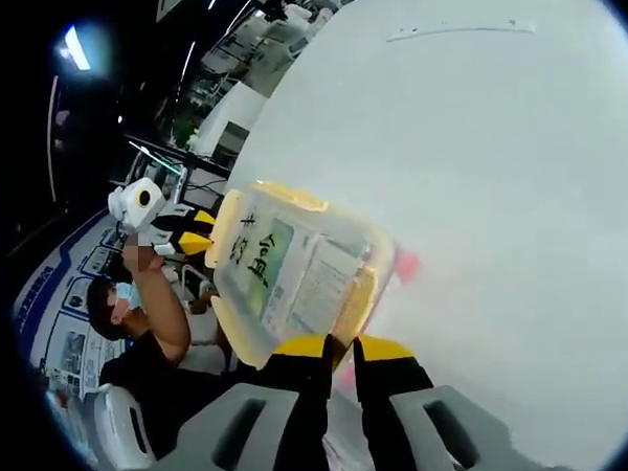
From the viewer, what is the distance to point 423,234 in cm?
21.0

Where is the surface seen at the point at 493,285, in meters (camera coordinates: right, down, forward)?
(0.157, 0.045, 0.146)

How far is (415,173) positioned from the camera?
23.3 cm

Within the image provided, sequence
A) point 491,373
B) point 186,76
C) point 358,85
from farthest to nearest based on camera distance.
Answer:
point 186,76 > point 358,85 > point 491,373

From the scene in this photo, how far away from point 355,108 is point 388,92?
0.224 feet

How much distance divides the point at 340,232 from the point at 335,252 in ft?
0.050

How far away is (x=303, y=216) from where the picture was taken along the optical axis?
192 millimetres

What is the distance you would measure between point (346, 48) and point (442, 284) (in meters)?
0.620

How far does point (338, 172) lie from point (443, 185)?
164mm

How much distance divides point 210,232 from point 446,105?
37.0 centimetres

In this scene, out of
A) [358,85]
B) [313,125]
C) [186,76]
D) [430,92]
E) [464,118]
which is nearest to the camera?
[464,118]

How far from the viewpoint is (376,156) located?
0.281 meters

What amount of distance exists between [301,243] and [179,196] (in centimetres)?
68.0

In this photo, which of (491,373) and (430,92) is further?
(430,92)

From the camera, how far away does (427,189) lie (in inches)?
8.55

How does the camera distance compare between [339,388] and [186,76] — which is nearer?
[339,388]

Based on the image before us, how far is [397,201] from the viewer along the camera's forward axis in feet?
0.795

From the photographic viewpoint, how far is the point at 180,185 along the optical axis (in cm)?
65.6

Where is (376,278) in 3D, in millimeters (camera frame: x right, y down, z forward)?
(37, 26, 126)

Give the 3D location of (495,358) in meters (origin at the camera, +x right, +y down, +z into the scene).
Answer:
(0.156, 0.111, 0.123)

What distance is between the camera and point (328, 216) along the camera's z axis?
0.566ft

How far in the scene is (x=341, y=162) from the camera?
0.328m
